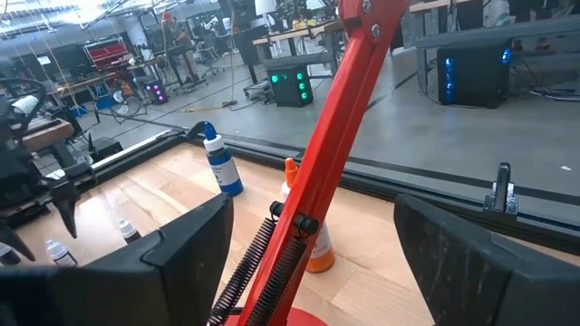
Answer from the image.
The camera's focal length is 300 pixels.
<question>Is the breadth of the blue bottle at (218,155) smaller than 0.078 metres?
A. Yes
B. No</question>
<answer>A</answer>
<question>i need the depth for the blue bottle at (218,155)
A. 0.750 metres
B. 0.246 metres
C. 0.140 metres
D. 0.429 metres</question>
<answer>D</answer>
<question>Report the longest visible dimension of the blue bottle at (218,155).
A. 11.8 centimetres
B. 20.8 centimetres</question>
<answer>A</answer>
